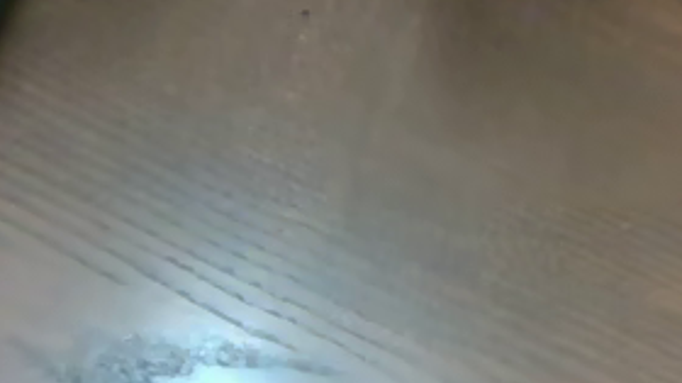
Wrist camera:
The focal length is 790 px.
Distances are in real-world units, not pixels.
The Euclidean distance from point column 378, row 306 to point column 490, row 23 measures 12.4 cm.
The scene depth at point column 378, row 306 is 32.5 cm.
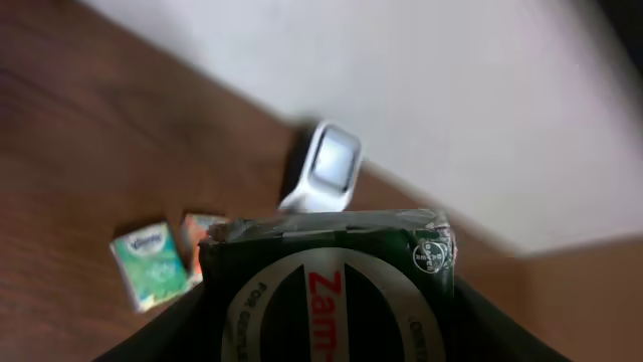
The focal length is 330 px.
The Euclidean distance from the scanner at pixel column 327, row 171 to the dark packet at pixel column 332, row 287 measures 38.0 cm.
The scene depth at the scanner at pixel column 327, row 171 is 45.5 cm.
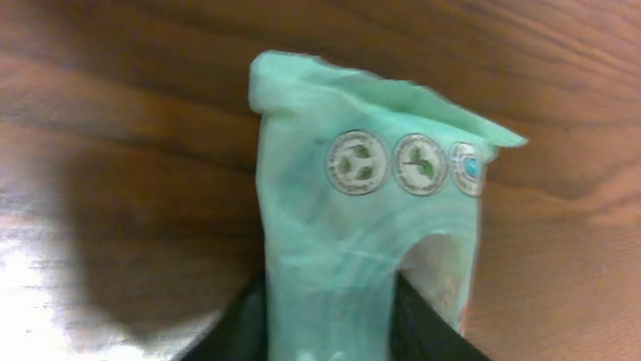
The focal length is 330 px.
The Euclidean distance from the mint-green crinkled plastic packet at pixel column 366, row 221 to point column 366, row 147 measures 2.0 cm.
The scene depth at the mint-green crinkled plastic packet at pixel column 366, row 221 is 8.9 cm.
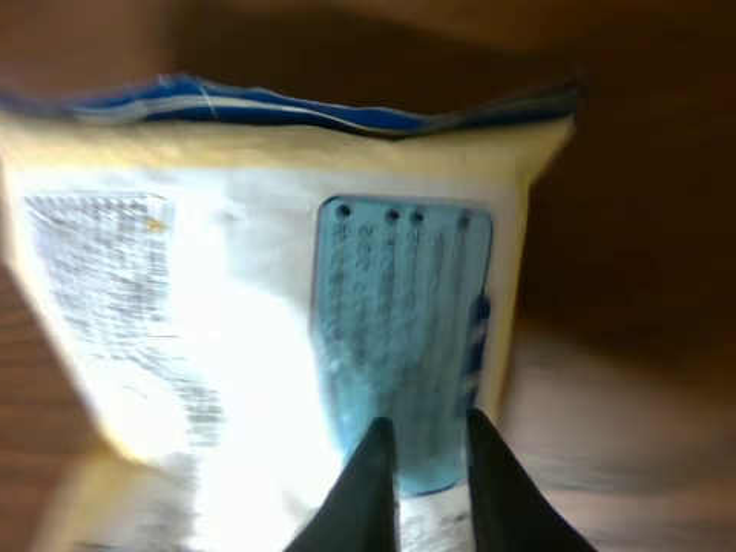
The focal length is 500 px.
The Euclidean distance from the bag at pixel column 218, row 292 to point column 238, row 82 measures 7.3 cm.
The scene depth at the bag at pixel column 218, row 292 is 11.1 cm.
